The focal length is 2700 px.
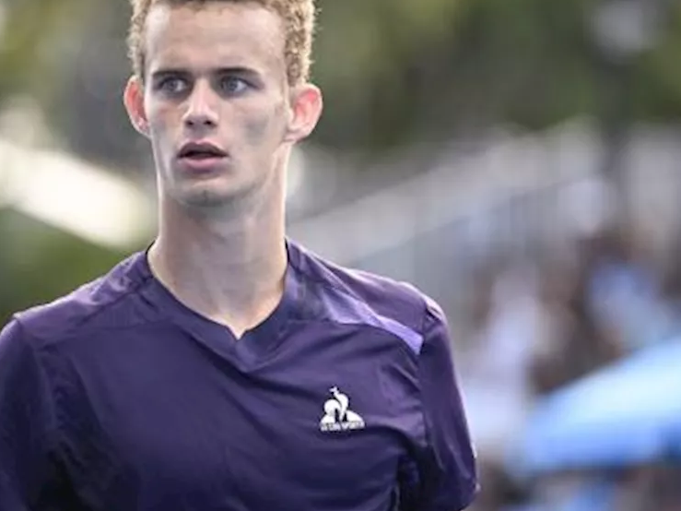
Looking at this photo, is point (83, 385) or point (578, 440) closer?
point (83, 385)

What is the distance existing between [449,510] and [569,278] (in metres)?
15.2

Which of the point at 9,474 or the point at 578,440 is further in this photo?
the point at 578,440

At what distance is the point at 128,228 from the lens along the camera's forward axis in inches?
1074

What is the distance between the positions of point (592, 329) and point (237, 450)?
13.9 m

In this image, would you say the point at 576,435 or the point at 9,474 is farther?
the point at 576,435

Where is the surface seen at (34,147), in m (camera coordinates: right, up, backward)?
(-3.45, 1.22, -30.36)

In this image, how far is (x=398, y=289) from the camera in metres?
4.30

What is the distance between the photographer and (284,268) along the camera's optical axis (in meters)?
4.20

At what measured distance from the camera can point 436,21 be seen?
99.3 ft

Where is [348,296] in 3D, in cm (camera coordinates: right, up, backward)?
(1, -6, -423)

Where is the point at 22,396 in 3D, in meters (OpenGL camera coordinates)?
(-0.47, -0.21, -3.99)

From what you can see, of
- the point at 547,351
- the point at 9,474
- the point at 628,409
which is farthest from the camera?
the point at 547,351

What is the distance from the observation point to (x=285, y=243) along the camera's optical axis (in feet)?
13.9

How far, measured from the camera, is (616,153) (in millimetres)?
22990

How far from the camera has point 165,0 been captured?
13.2 ft

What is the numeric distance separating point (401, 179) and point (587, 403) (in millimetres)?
18750

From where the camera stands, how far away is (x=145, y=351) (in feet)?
13.2

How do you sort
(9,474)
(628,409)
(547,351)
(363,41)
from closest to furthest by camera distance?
(9,474), (628,409), (547,351), (363,41)

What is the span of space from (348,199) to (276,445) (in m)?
25.7

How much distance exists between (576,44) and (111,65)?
6.45 m

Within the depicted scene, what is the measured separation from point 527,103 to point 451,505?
2856cm

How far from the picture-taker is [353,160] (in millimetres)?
33722
